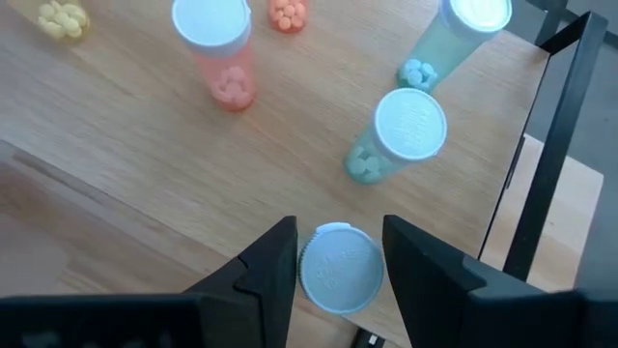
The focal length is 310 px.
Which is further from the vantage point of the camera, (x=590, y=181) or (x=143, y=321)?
(x=590, y=181)

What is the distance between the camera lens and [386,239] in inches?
3.94

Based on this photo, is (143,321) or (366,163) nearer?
(143,321)

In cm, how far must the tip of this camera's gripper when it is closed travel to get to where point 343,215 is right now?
5.4

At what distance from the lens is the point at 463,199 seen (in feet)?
0.565

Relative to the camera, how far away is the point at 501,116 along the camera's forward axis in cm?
18.6

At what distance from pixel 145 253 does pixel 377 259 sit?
26.2cm

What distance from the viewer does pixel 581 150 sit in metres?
1.134

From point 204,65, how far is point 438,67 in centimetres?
11.2

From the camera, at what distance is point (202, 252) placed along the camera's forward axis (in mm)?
290

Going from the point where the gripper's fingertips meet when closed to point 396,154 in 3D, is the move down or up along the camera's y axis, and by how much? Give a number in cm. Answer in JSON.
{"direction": "up", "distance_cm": 2.5}

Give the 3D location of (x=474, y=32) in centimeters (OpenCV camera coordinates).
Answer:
(6.2, -5.5, 12.0)

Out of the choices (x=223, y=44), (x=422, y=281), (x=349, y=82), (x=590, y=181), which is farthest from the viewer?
(x=590, y=181)

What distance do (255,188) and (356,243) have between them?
8.0 cm

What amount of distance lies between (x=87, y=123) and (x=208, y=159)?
63 millimetres

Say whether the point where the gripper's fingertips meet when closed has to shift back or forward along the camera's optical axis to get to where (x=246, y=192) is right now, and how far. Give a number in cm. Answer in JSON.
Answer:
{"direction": "forward", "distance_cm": 5.0}

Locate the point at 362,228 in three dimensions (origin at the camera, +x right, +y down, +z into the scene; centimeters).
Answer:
(2.4, 2.8, 16.2)

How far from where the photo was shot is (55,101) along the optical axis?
0.513 ft

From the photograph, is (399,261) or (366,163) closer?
(399,261)

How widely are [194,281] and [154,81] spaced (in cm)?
19.1

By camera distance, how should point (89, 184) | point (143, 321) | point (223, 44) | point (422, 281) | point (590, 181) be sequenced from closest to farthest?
point (143, 321)
point (422, 281)
point (223, 44)
point (89, 184)
point (590, 181)

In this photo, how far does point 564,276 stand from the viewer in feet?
1.066

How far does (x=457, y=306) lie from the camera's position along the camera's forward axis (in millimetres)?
61

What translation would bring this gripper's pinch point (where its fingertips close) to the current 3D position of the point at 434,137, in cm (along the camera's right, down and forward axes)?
(3.1, -3.1, 0.1)

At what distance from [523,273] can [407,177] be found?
2.68 inches

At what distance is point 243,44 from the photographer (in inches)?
4.40

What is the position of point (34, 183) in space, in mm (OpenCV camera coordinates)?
(-258, 8, 284)
